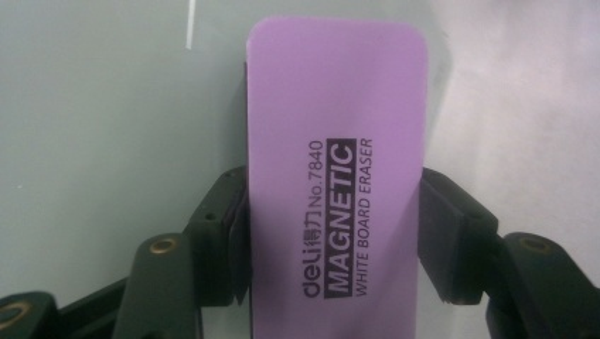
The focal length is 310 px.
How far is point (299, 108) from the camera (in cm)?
7.4
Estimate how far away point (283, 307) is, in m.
0.074
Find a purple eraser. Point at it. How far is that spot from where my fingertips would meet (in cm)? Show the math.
Where the fingertips would meet: pixel (327, 187), depth ≈ 11.2 cm
Purple eraser: pixel (338, 69), depth ≈ 7.5 cm
Forward = object depth − fingertip depth = 7.5 − 11.2 = -3.7 cm
Right of the fingertips ≈ -0.1 cm
Down from the fingertips ≈ -3.1 cm
Total distance = √(forward² + right² + down²) = √((-3.7)² + (-0.1)² + (-3.1)²) = 4.8 cm
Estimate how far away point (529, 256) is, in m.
0.061
